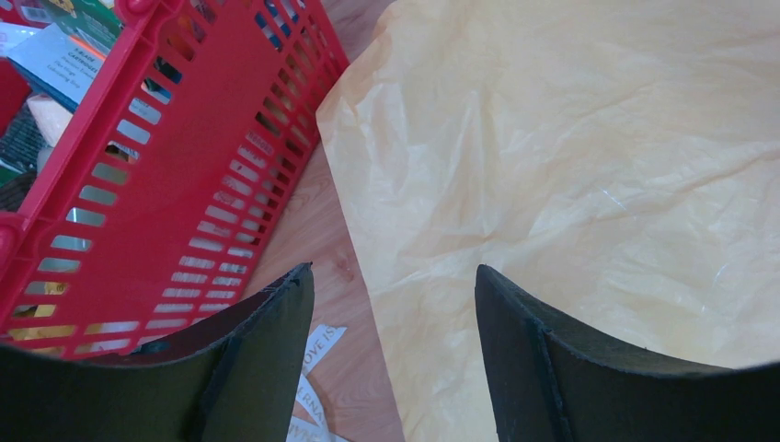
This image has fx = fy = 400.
Give the along-axis distance from the fingertip plane to the red basket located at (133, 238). No need to be exact. Looks like 9 centimeters.
How far laterally do the gripper fingers have to travel to be aligned with the red basket? No need to be exact. Probably 19 centimeters left.
